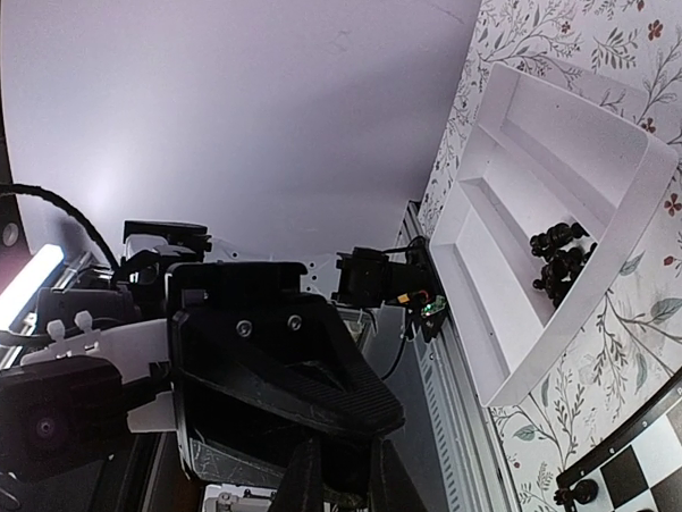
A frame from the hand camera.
Of the spot at (x=325, y=363) and the spot at (x=107, y=383), the one in front from the camera's view is the spot at (x=107, y=383).
The distance of the spot at (x=615, y=135) from the spot at (x=657, y=162) is about 72 mm.
Of the spot at (x=101, y=26) and the spot at (x=657, y=162), the more remote from the camera is the spot at (x=101, y=26).
From the spot at (x=101, y=26) to the spot at (x=325, y=363) it is 763 mm.
Comparing the spot at (x=370, y=274) with the spot at (x=615, y=135), the object at greater depth is the spot at (x=370, y=274).
